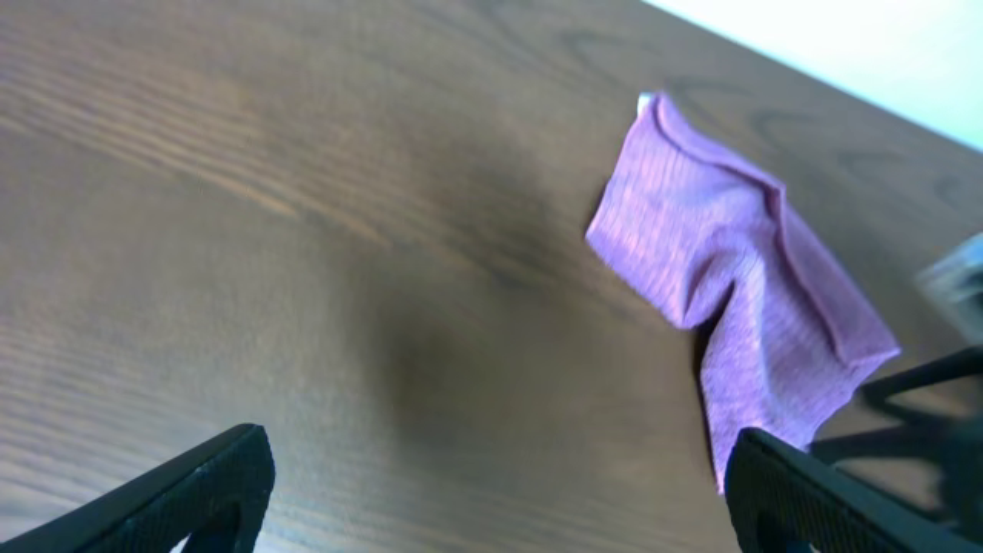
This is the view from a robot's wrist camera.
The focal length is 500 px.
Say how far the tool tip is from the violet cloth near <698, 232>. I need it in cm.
Around 35.1 cm, I'd say.
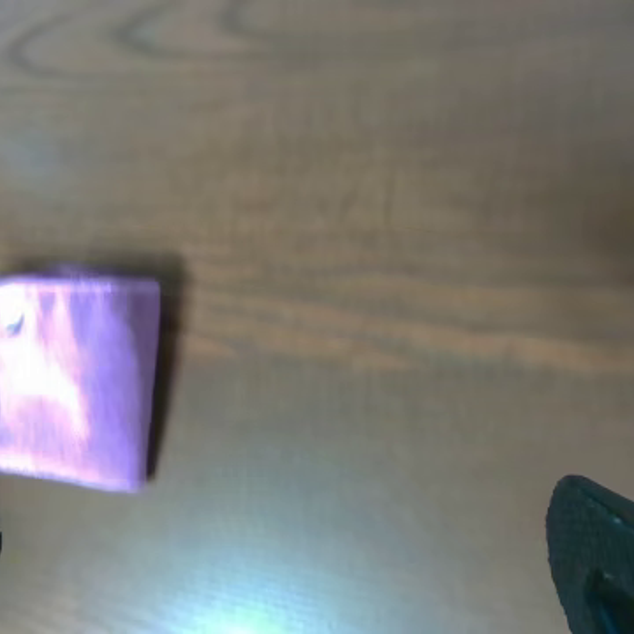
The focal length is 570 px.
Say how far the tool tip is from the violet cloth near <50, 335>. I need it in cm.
Around 25.3 cm, I'd say.
